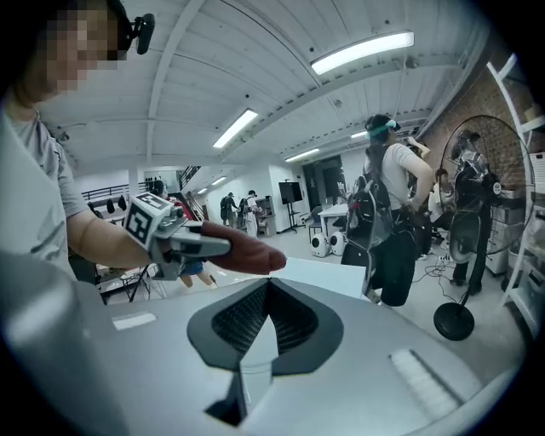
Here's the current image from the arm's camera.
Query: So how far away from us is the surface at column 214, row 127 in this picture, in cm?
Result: 227.0
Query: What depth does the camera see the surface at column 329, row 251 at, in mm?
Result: 2183
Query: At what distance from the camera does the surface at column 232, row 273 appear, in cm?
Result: 230.7
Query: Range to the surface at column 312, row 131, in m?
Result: 3.180
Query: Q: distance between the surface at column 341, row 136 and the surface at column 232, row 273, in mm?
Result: 4548
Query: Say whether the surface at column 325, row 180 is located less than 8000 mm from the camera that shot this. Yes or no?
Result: yes
